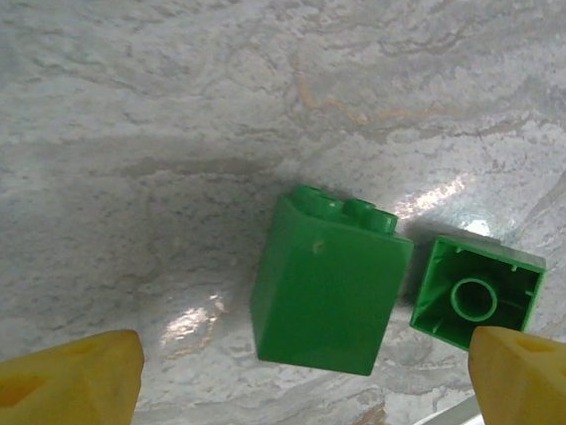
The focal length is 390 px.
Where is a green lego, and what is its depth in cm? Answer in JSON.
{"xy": [334, 263], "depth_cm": 9.5}
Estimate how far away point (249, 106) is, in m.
0.115
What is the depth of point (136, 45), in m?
0.107
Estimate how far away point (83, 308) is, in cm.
11.7
